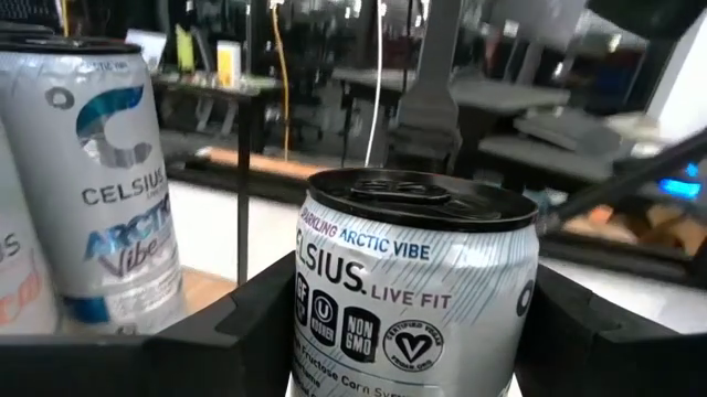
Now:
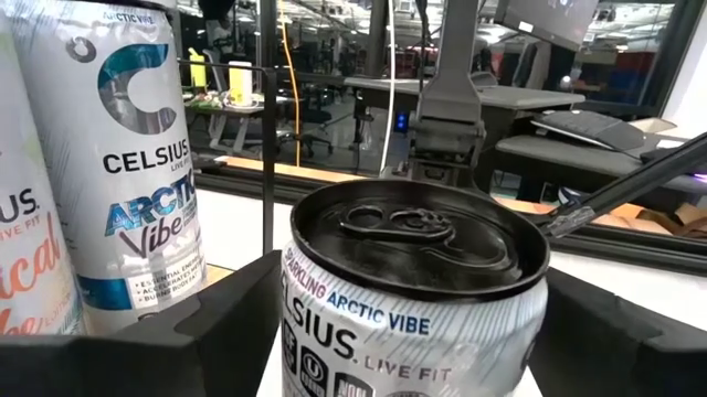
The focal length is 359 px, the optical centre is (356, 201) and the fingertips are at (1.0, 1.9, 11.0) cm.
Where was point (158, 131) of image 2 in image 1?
[134, 165]
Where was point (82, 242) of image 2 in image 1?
[63, 266]
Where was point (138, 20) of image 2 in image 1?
[114, 67]
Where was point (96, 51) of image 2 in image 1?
[74, 98]
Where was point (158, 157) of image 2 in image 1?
[134, 188]
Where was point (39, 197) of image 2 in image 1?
[21, 239]
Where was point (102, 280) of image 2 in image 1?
[82, 300]
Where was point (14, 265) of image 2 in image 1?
[1, 302]
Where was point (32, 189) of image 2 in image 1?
[15, 232]
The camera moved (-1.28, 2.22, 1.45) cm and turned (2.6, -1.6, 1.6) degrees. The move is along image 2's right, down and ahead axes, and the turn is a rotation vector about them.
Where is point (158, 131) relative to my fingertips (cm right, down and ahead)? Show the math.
Match in image 1: (134, 165)
Lens distortion: small
Without the rotation = (134, 165) rotated by (-2.6, 1.6, -1.6) degrees = (148, 188)
Disparity in y = 188 - 131 = 57 px
Pixels from centre = 188 - 201 = -13 px
Depth = (focal length * move down - pixels from centre * move ahead) / disparity = (359 * 2.22 - (-13) * 1.45) / 57 = (796.98 - (-18.85)) / 57 = 815.83 / 57 = 14.3 cm
Right of the camera = (x - centre x) * depth / focal length = (158 - 356) * 14.3 / 359 = -7.9 cm
Down from the camera = (y - centre y) * depth / focal length = (131 - 201) * 14.3 / 359 = -2.8 cm
Offset = (right, down, depth) - fingertips = (-7.9, -2.8, 14.3) - (1.0, 1.9, 11.0) = (-8.9, -4.7, 3.3) cm
If I closed now, would that point be between the fingertips? no
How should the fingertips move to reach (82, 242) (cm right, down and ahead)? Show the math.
Match in image 1: (63, 266)
Lens distortion: small
Without the rotation = (63, 266) rotated by (-2.6, 1.6, -1.6) degrees = (79, 289)
Disparity in y = 289 - 242 = 47 px
Pixels from centre = 289 - 201 = 88 px
Depth = (focal length * move down - pixels from centre * move ahead) / disparity = (359 * 2.22 - 88 * 1.45) / 47 = (796.98 - 127.6) / 47 = 669.38 / 47 = 14.2 cm
Right of the camera ~ -11.0 cm
Down from the camera ~ 1.6 cm
Offset = (right, down, depth) - fingertips = (-11.0, 1.6, 14.2) - (1.0, 1.9, 11.0) = (-12.0, -0.3, 3.2) cm
If I closed now, would that point be between the fingertips? no
